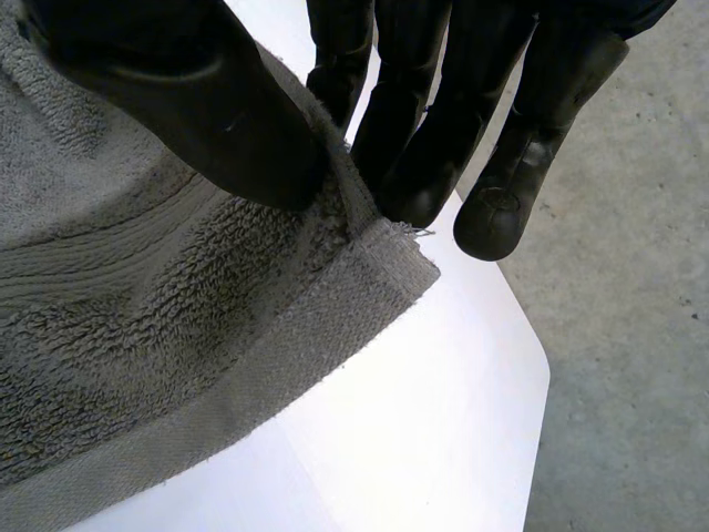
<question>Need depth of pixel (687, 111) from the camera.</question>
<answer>approximately 55 cm</answer>
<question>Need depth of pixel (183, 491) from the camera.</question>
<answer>approximately 20 cm</answer>
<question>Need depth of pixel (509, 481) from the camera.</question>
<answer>approximately 45 cm</answer>
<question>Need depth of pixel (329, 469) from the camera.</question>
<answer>approximately 27 cm</answer>
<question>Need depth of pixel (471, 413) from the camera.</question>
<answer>approximately 44 cm</answer>
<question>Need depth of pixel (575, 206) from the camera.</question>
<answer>approximately 64 cm</answer>
